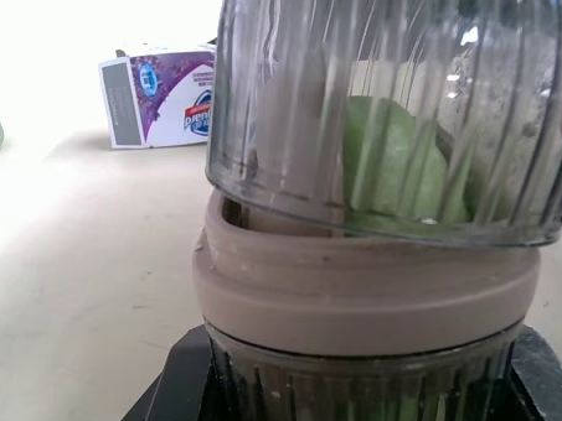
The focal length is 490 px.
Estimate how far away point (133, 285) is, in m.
0.20
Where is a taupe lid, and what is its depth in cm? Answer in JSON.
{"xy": [314, 296], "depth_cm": 5.7}
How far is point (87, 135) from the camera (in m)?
0.36
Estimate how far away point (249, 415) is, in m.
0.07
